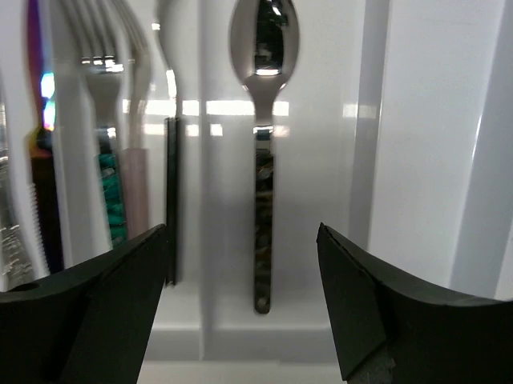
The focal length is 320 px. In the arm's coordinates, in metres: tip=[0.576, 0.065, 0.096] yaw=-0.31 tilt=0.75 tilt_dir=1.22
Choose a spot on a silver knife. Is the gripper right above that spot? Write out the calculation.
Silver knife: pixel (18, 271)
Going straight down, the gripper lands at: (244, 207)
Offset right in the picture ≈ -0.156 m
Offset up in the picture ≈ -0.046 m
Picture right, in the arm's axes = (cos(yaw), sin(yaw)) = (cos(-0.31), sin(-0.31)) = (0.952, -0.305)
Picture up, in the arm's axes = (-sin(yaw), cos(yaw)) = (0.305, 0.952)
Move = offset right × picture right + offset up × picture up = -0.156 × (0.952, -0.305) + (-0.046) × (0.305, 0.952) = (-0.163, 0.004) m
New position = tip + move = (0.576, 0.065) + (-0.163, 0.004) = (0.413, 0.069) m
Length of the move = √((-0.163)² + 0.004²) = 0.163 m
Lined up (within 0.02 m)? 0.163 ≥ 0.02, so no
